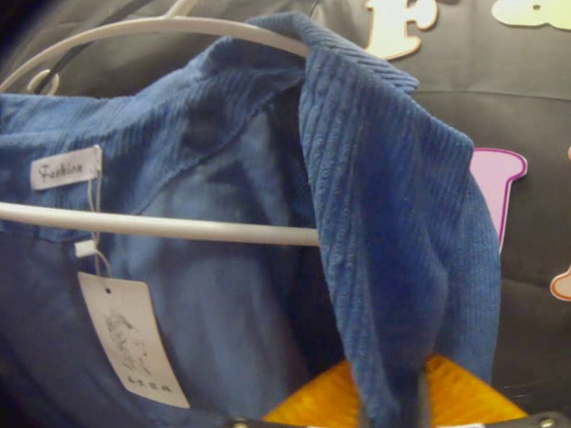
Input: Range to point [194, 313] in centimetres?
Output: 11.2
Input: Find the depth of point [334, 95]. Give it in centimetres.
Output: 8.7
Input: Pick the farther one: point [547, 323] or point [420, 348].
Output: point [547, 323]
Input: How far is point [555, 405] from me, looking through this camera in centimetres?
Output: 23.7
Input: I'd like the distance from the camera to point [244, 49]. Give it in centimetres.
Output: 10.9
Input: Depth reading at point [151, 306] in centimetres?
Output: 11.1
